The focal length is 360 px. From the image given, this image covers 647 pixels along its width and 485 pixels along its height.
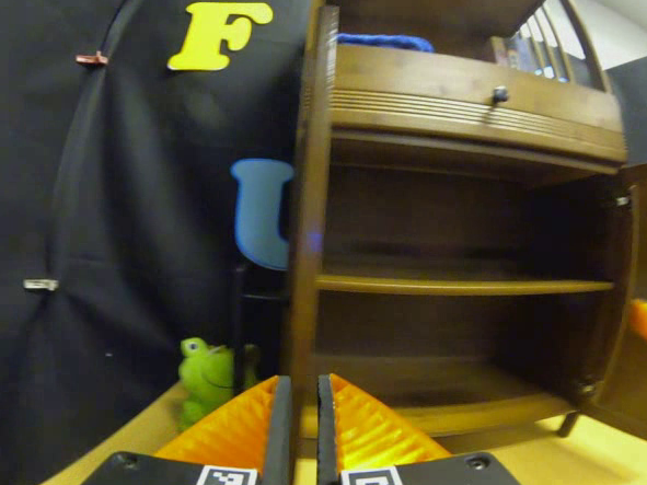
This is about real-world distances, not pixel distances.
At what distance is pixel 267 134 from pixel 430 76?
542 mm

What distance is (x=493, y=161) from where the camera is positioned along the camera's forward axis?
0.52 metres

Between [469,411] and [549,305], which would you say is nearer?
[469,411]

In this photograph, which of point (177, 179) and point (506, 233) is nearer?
point (506, 233)

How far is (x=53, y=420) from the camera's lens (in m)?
0.62

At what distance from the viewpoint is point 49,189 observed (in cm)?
67.6

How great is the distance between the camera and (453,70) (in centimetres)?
45.4

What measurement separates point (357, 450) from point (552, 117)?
1.946 feet

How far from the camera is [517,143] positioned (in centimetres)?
44.9

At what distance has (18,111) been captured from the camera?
0.51 meters

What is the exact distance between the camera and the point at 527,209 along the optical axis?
2.416ft

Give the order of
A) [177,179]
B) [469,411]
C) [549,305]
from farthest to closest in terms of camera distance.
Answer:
1. [177,179]
2. [549,305]
3. [469,411]

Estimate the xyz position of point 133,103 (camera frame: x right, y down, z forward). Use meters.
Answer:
(-0.528, -0.431, 0.796)

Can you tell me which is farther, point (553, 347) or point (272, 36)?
point (272, 36)

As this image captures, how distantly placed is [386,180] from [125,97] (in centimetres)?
75.4

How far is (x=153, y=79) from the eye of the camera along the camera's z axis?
2.696 ft

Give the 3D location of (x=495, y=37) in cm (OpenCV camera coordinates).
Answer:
(47.5, -60.2, 70.1)

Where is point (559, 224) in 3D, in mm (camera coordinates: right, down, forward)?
(525, -31, 649)

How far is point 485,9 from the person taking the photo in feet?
2.28

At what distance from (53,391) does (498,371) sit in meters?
1.15

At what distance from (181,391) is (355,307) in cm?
45.4

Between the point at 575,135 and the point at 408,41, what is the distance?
33.5 centimetres

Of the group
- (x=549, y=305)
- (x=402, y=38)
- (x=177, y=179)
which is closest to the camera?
(x=402, y=38)
